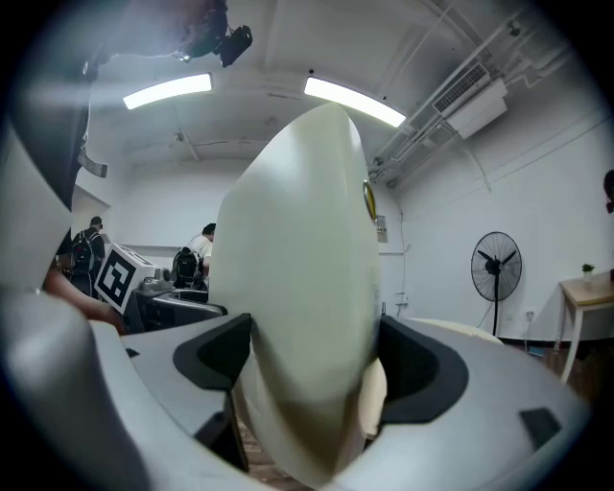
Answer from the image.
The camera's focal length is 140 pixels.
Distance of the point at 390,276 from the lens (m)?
About 2.5 metres
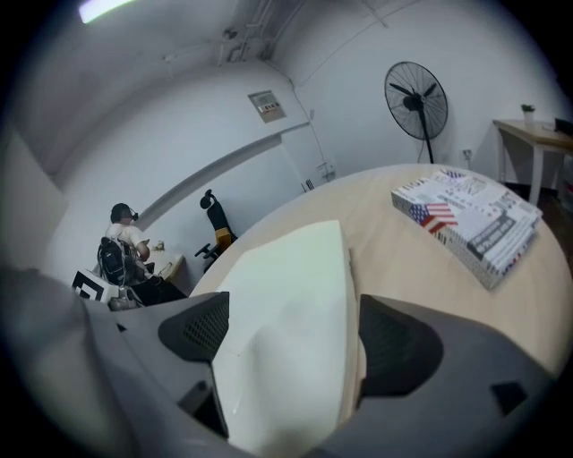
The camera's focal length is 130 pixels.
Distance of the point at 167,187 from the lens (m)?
About 1.2 metres
